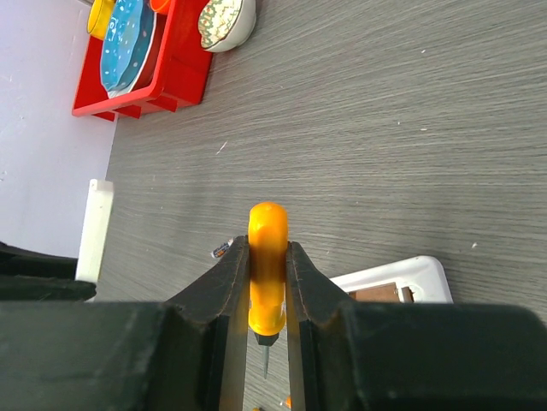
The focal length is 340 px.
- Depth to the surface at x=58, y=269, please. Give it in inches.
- I'd say 13.1 inches.
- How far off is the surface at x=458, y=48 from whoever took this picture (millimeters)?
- Approximately 239 millimeters.
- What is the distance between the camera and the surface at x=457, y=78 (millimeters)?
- 236 millimeters from the camera.
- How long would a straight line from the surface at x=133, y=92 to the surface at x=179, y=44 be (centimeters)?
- Roughly 9.3 centimeters in a straight line.
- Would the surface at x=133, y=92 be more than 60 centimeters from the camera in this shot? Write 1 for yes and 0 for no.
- 0
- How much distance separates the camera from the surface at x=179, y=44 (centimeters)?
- Maybe 43.7 centimeters.
